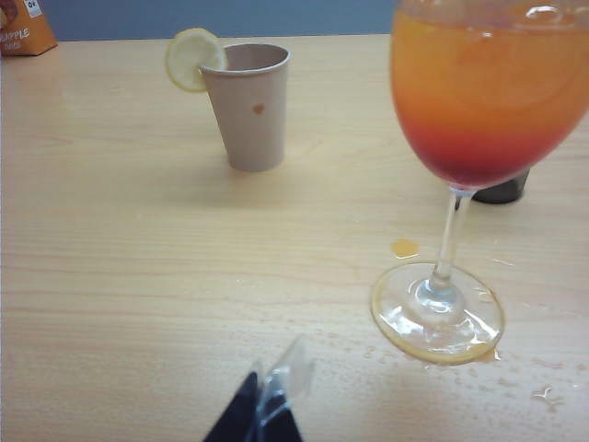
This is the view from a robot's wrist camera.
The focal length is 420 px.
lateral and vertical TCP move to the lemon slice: Left by 7.6cm and up by 4.0cm
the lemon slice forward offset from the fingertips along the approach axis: 28.4cm
